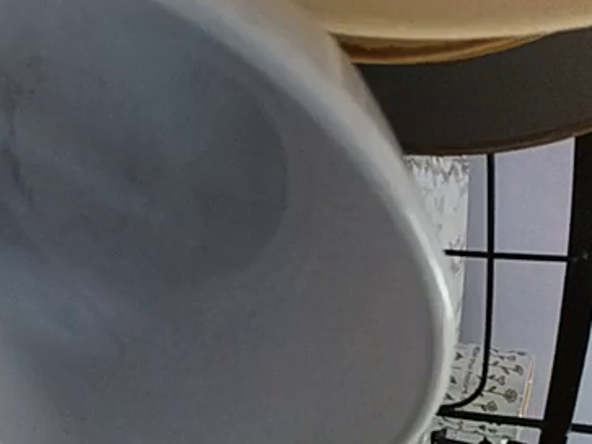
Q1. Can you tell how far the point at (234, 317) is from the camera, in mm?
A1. 117 mm

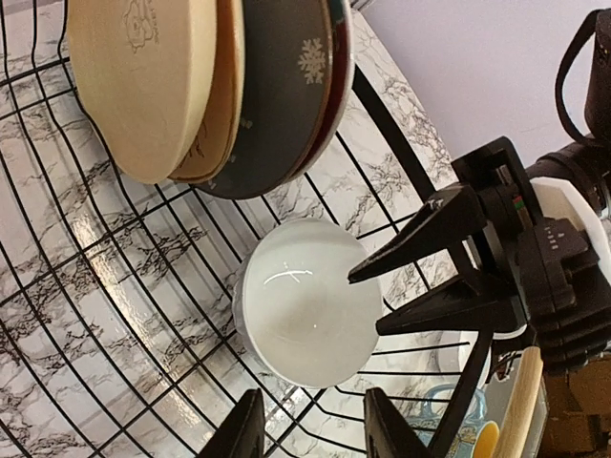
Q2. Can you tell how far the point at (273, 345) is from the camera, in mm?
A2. 230 mm

